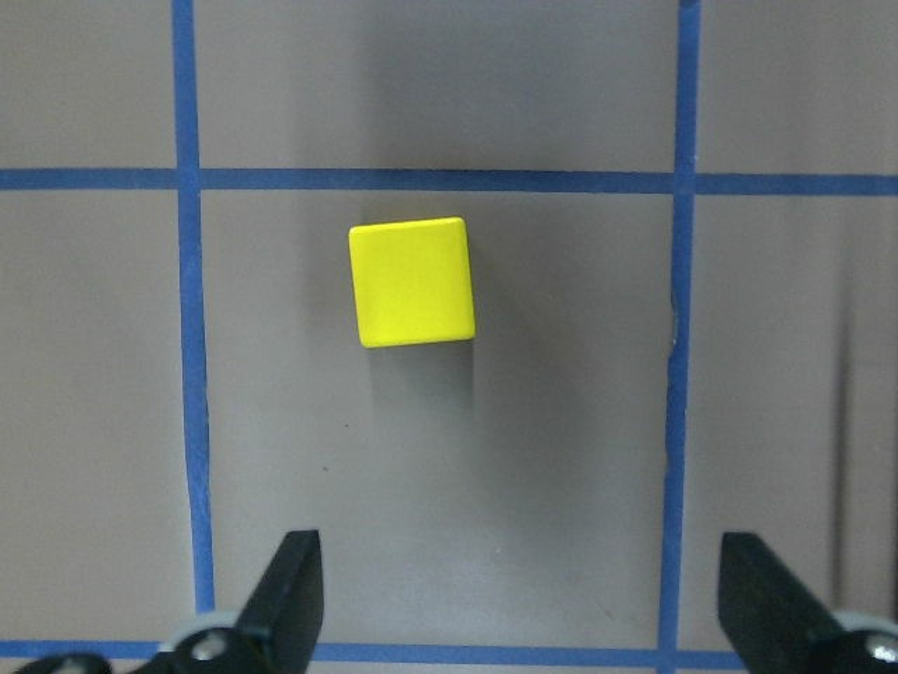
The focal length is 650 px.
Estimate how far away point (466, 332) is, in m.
0.269
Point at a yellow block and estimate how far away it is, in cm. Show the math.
Position in the image: (410, 281)
Edge pixels: (406, 220), (418, 345)
Apparent span = √((418 − 406)² + (345 − 220)²) = 126 px
True span ≈ 5.1 cm
Depth = focal length × true span ÷ apparent span = 650 × 5.1 ÷ 126 = 26.3 cm
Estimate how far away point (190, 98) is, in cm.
31.0
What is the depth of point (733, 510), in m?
0.327
